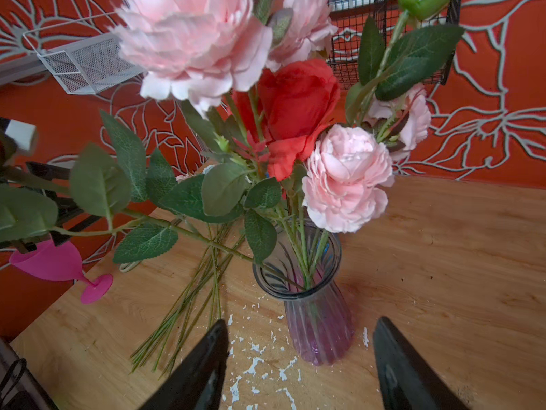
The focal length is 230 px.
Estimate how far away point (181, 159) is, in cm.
88.8
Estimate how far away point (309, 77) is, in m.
0.164
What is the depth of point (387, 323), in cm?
8.7
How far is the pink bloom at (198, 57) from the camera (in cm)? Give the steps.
True size ≈ 6.7 cm
Edges: (122, 57), (266, 57)
Size in pixels = 266 - 122 = 144 px
Distance = focal length × true size / size in pixels = 230 × 6.7 / 144 = 10.7 cm
